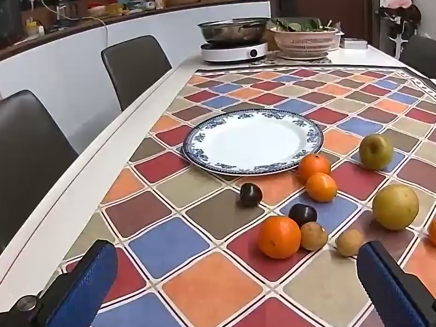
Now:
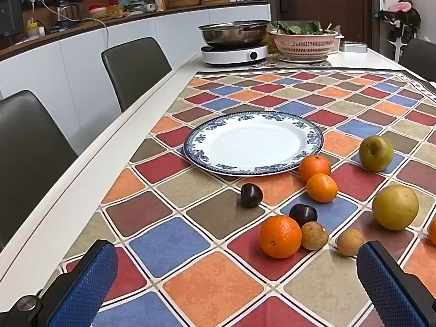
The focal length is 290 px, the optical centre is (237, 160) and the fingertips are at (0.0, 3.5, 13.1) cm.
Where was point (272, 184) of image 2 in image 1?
[271, 183]
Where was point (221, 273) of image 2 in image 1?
[220, 273]
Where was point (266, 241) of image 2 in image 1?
[265, 241]
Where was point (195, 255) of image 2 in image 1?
[194, 255]
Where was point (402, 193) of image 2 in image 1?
[402, 193]
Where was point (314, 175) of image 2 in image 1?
[313, 174]
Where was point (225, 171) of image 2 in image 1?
[224, 171]
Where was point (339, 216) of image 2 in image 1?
[338, 215]
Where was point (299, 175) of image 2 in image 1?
[298, 175]
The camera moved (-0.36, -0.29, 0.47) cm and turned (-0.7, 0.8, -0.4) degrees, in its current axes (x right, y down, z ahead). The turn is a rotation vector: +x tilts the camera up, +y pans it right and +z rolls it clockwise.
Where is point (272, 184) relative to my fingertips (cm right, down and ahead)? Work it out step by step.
Match in image 1: (271, 183)
Lens distortion: small
With the camera's turn undone = (271, 183) rotated by (0.7, -0.8, 0.4) degrees = (267, 180)
Shift in x = 267 − 272 = -5 px, too small to triangulate
Depth by eye ≈ 36.4 cm
Right of the camera = (x − centre x) × depth / focal length = (272 − 237) × 36.4 / 290 = 4.4 cm
Down from the camera = (y − centre y) × depth / focal length = (184 − 160) × 36.4 / 290 = 3.0 cm
Offset = (right, down, depth) − fingertips = (4.4, 3.0, 36.4) − (0.0, 3.5, 13.1) = (4.4, -0.5, 23.3) cm
Between the fingers? no
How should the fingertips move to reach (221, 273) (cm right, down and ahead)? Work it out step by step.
Match in image 1: (220, 273)
Lens distortion: small
With the camera's turn undone = (220, 273) rotated by (0.7, -0.8, 0.4) degrees = (215, 269)
Shift in x = 215 − 221 = -6 px, too small to triangulate
Depth by eye ≈ 25.2 cm
Right of the camera ≈ -1.5 cm
Down from the camera ≈ 10.3 cm
Offset = (right, down, depth) − fingertips = (-1.5, 10.3, 25.2) − (0.0, 3.5, 13.1) = (-1.5, 6.8, 12.1) cm
Between the fingers? no
